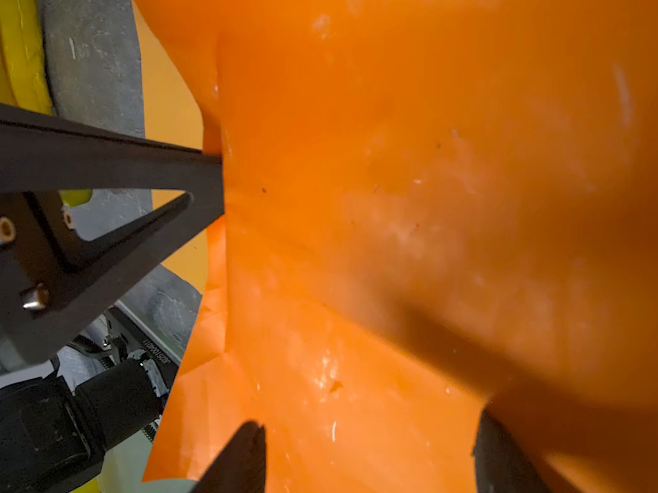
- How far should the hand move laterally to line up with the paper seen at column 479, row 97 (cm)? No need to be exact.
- 2 cm to the right, approximately.
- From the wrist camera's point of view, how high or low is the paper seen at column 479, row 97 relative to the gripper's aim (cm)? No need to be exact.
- Moving 7 cm up aligns it.
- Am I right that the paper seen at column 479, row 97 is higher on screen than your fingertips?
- Yes.
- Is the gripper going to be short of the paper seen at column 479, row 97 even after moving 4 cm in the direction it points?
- No.
